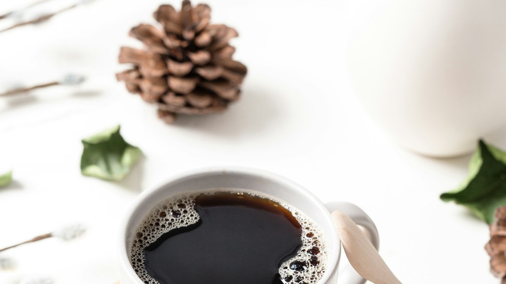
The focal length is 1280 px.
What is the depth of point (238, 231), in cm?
50.9
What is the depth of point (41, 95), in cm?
72.5
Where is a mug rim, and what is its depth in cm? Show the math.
Location: (227, 170)
Endpoints: (117, 236), (339, 247)
Span in the image = sqrt((339 - 117)**2 + (247 - 236)**2) = 222 px
Physical span ~ 8.3 cm
Distance = focal length * physical span / span in the image = 1280 * 8.3 / 222 = 47.9 cm
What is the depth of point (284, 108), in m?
0.71
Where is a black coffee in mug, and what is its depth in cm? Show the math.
Location: (229, 252)
Endpoints: (132, 247), (325, 256)
Span in the image = sqrt((325 - 132)**2 + (256 - 247)**2) = 193 px
Physical span ~ 7.6 cm
Distance = focal length * physical span / span in the image = 1280 * 7.6 / 193 = 50.4 cm
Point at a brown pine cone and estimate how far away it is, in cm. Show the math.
Location: (183, 62)
Endpoints: (121, 47), (241, 79)
Span in the image = sqrt((241 - 121)**2 + (79 - 47)**2) = 124 px
Physical span ~ 6.7 cm
Distance = focal length * physical span / span in the image = 1280 * 6.7 / 124 = 69.2 cm
